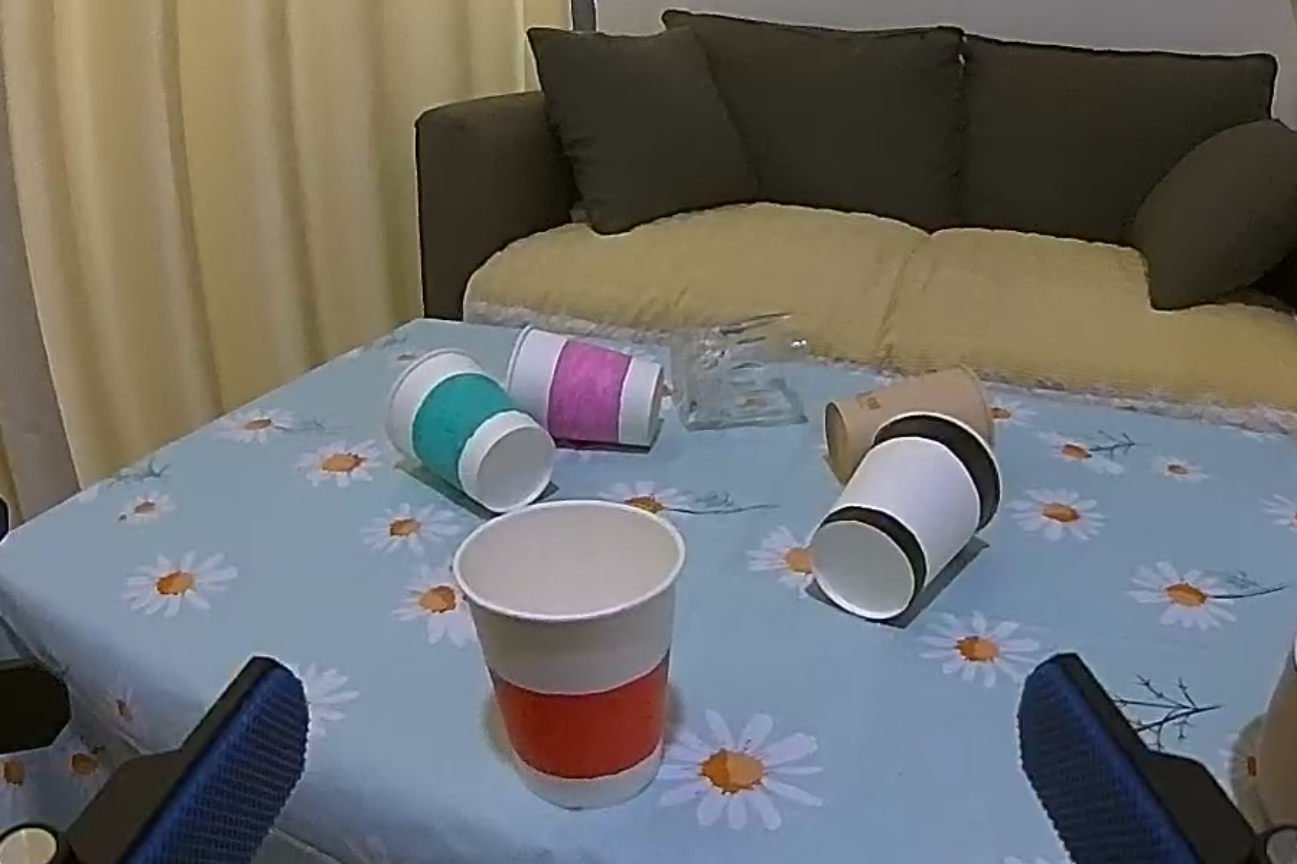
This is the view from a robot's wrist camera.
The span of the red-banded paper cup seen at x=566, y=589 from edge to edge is 59 millimetres.
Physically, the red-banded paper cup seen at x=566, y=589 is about 106 millimetres in length.
